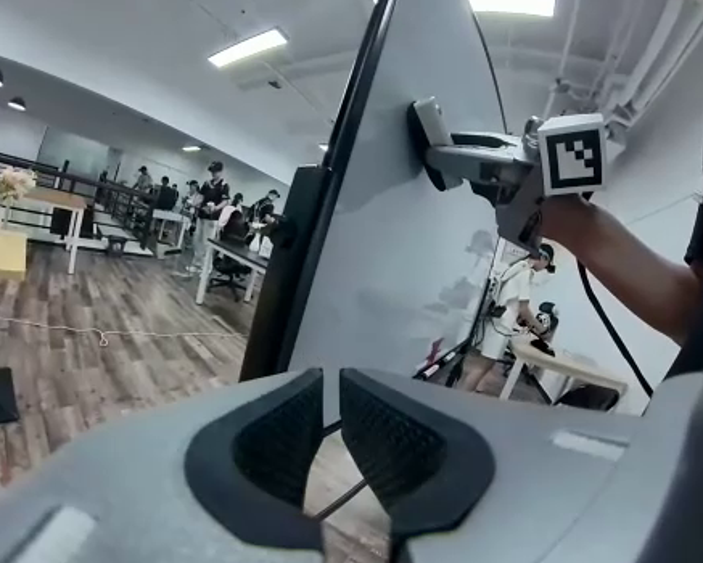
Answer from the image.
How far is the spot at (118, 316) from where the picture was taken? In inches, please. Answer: 65.8 in
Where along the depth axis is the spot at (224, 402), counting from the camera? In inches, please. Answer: 3.3 in
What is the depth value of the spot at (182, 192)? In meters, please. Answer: 3.700 m
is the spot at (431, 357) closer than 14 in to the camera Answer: No
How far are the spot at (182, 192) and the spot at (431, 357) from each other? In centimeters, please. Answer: 486.0 cm
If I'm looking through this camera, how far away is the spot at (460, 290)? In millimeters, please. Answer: 775 mm
